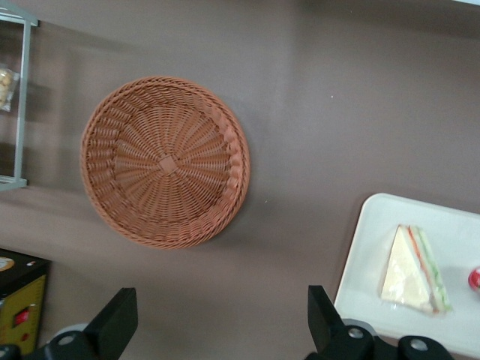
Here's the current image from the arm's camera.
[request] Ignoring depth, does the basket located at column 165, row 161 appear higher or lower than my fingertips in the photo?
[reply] Higher.
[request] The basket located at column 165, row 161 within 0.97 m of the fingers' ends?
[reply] Yes.
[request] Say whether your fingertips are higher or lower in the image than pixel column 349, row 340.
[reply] Higher.
